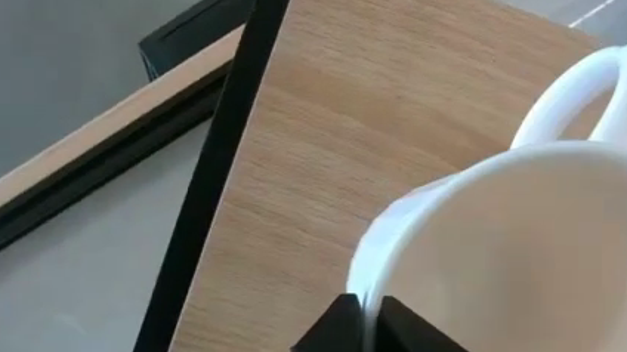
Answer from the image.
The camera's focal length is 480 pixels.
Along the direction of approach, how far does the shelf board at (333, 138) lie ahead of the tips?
9.3 cm.

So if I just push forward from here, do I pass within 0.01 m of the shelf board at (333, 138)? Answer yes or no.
No.

